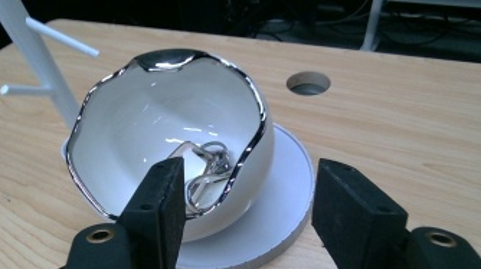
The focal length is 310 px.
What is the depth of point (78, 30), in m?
0.563
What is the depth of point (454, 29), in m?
1.543
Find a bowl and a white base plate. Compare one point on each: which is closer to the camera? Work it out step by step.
Bowl: at (179, 105), depth ≈ 25.3 cm
White base plate: at (244, 246), depth ≈ 22.0 cm
Compare the depths: 22.0 < 25.3
Closer to the camera: white base plate
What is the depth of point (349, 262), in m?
0.082
